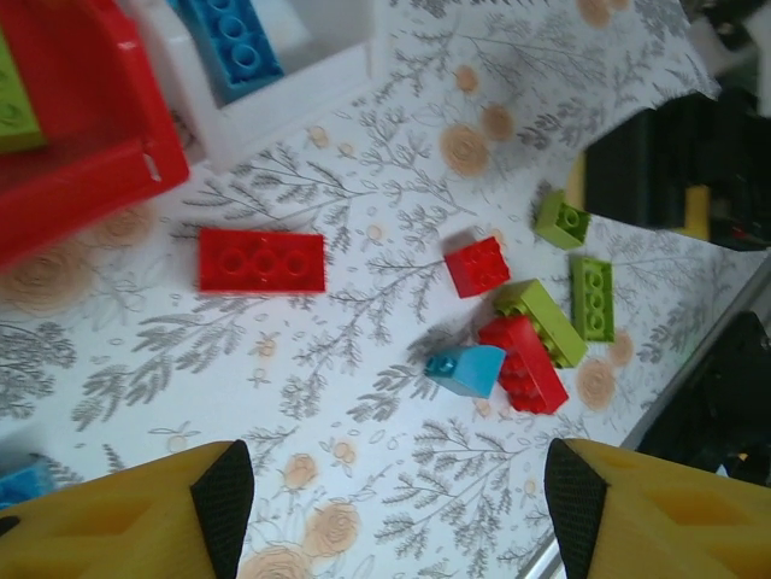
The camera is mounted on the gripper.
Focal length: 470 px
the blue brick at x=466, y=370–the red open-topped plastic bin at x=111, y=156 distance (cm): 20.7
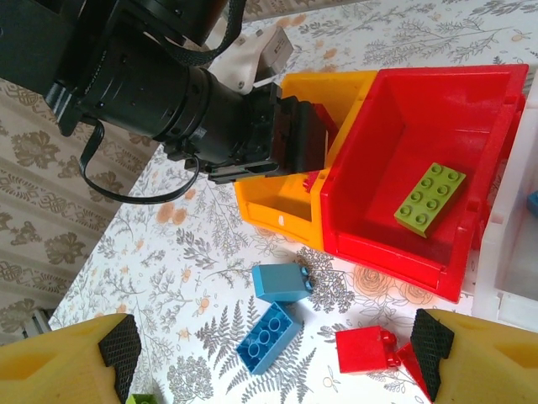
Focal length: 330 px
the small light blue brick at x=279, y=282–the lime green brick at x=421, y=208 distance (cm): 14.9
